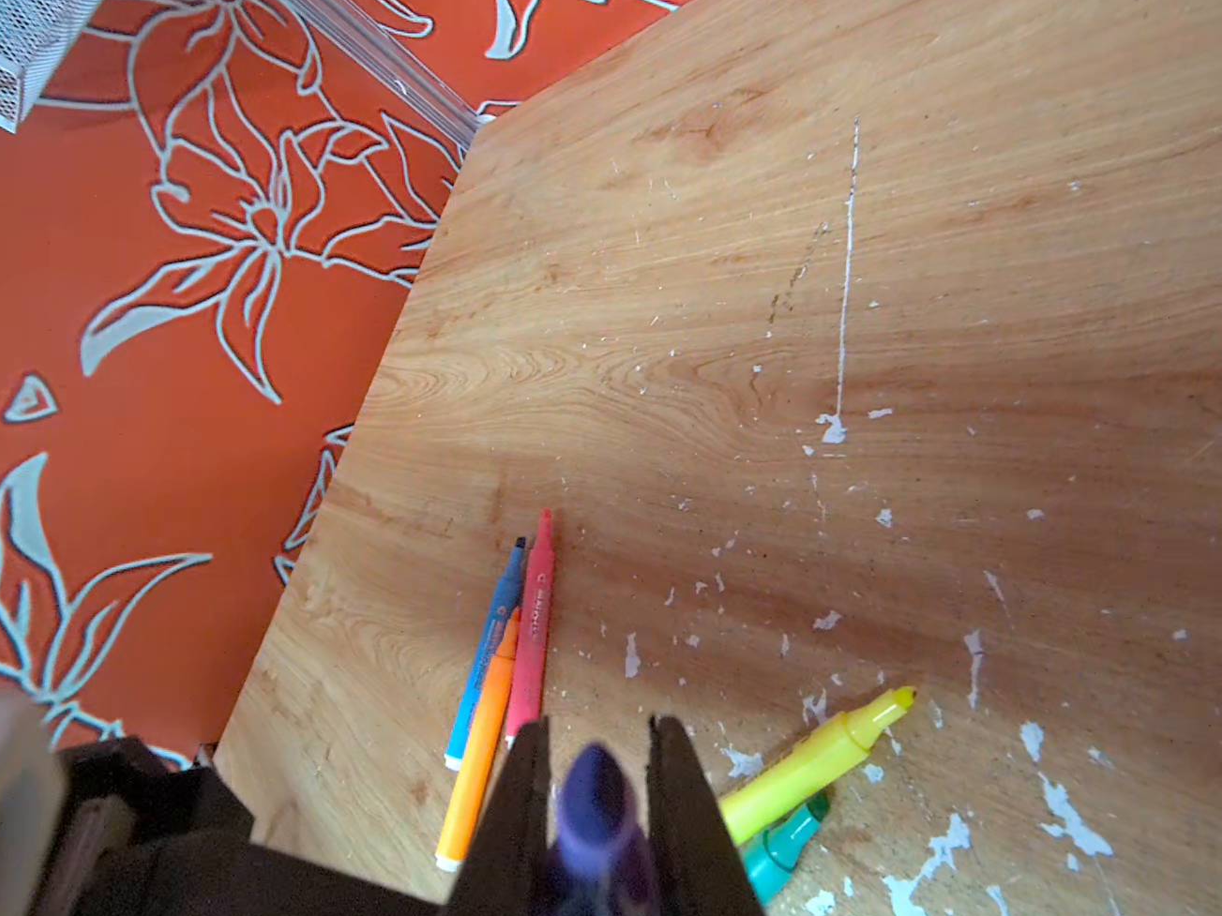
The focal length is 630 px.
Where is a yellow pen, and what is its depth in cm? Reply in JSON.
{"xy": [822, 758], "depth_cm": 22.0}
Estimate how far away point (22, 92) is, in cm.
47.5
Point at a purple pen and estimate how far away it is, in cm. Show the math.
Pixel: (599, 833)
Endpoints: (549, 857), (651, 857)
Span in the image = 651 - 549 = 102 px
True span: about 1.1 cm
Distance = focal length * true span / span in the image = 630 * 1.1 / 102 = 6.8 cm
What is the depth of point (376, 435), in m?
0.64
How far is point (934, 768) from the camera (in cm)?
20.6
